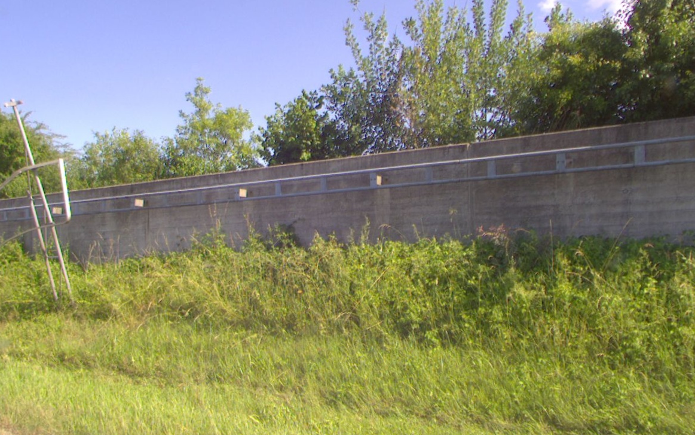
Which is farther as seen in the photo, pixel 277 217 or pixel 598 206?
pixel 277 217

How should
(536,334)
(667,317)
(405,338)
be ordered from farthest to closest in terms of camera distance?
1. (405,338)
2. (536,334)
3. (667,317)

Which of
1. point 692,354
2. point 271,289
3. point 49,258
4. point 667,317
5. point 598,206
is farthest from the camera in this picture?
point 49,258

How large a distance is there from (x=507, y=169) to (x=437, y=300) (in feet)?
6.72

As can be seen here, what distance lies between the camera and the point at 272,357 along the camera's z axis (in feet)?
23.8

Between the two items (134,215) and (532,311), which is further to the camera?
(134,215)

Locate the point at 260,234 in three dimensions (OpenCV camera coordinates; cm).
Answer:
(-147, 28, 979)

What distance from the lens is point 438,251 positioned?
25.0 ft

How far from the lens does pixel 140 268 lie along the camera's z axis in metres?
10.4

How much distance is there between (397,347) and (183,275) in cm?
428

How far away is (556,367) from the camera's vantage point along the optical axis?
6004 mm

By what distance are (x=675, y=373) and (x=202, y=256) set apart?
6.83 metres

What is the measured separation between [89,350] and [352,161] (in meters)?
5.63

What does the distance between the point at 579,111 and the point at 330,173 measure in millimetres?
3683

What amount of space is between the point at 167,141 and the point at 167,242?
9.84ft

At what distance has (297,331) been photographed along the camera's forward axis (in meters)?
7.68

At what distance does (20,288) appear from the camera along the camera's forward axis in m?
10.7

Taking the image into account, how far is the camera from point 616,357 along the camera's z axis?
5.99 metres

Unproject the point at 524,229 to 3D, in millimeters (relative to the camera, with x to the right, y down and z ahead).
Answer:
(2291, 161, 7902)

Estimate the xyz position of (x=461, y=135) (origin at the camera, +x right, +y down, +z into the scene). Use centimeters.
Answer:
(198, -137, 1067)

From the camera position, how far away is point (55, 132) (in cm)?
2266

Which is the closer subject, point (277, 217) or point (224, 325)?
point (224, 325)

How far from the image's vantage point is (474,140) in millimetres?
9198
